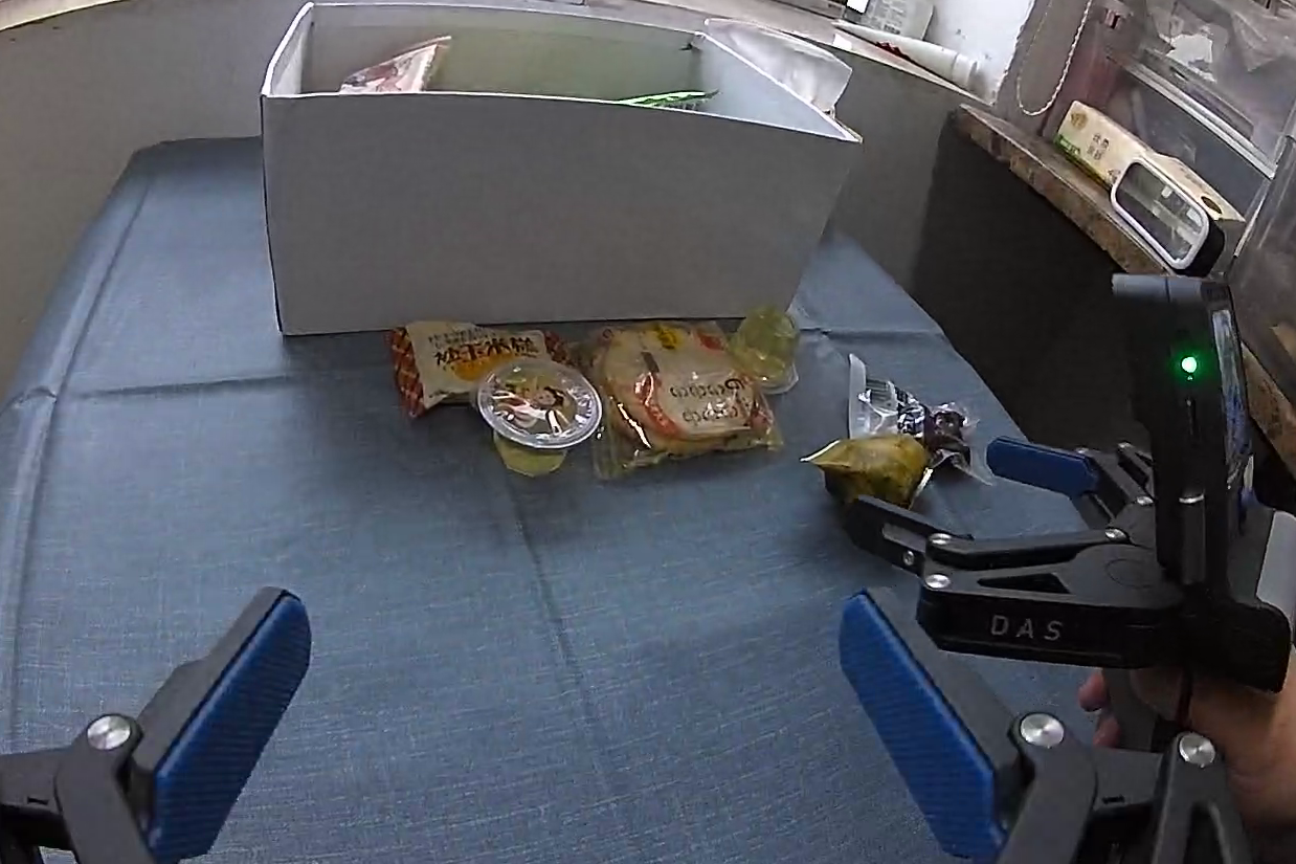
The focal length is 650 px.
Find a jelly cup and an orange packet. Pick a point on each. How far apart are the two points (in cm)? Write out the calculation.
Jelly cup: at (539, 403), depth: about 24.6 cm
Orange packet: at (448, 363), depth: about 26.6 cm
Gap in the image plane: about 4.3 cm
Depth gap = 26.6 - 24.6 = 2.0 cm
Total distance = sqrt(gap in the image plane^2 + depth gap^2) = sqrt(4.3^2 + 2.0^2) = 4.7 cm
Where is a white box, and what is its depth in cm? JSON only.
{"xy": [548, 204], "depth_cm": 27.6}
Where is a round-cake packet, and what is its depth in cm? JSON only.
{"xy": [684, 403], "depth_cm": 28.0}
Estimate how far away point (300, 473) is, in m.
0.235
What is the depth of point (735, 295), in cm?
35.4
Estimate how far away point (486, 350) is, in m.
0.275
